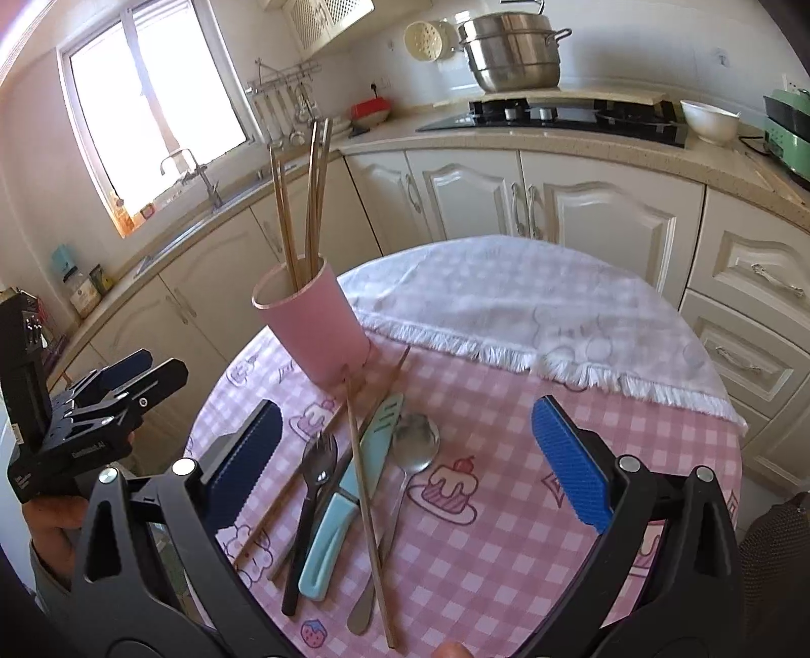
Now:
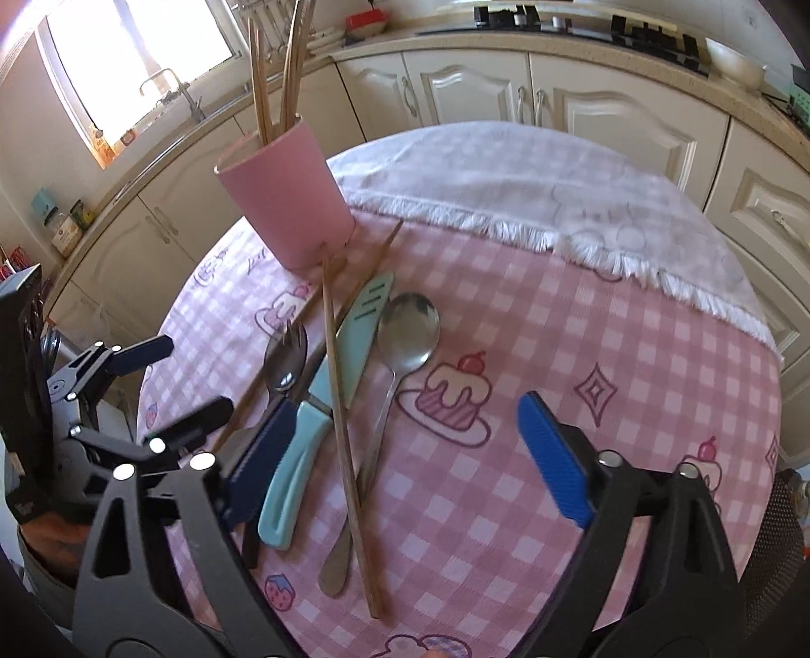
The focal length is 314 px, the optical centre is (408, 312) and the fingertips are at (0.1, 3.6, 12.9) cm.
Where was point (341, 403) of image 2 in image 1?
[365, 493]
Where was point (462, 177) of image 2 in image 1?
[459, 302]
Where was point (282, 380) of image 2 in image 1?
[318, 477]
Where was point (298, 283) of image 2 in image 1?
[325, 396]
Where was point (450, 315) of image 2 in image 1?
[448, 428]
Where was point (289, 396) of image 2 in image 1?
[323, 488]
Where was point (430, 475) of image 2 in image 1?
[432, 544]
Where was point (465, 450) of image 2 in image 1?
[458, 527]
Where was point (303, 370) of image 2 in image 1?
[335, 469]
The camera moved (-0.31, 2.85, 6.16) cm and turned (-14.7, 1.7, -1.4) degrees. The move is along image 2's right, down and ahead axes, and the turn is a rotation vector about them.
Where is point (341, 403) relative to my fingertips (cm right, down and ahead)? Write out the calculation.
In image 1: (365, 493)
Lens distortion: too large to triangulate
Estimated depth ≈ 16.6 cm
Right of the camera ≈ -3.7 cm
Down from the camera ≈ 5.1 cm
From the fingertips = (right, down, depth) − fingertips = (-3.7, 5.1, 16.6) − (0.1, 3.6, 12.9) = (-3.8, 1.5, 3.7) cm
Between the fingers? no
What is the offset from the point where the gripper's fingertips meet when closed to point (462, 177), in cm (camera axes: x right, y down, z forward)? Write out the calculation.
In image 1: (459, 302)
Lens distortion: too large to triangulate
Estimated depth ≈ 26.5 cm
Right of the camera ≈ 5.0 cm
Down from the camera ≈ -12.3 cm
From the fingertips = (right, down, depth) − fingertips = (5.0, -12.3, 26.5) − (0.1, 3.6, 12.9) = (4.9, -15.9, 13.6) cm
Between the fingers? no
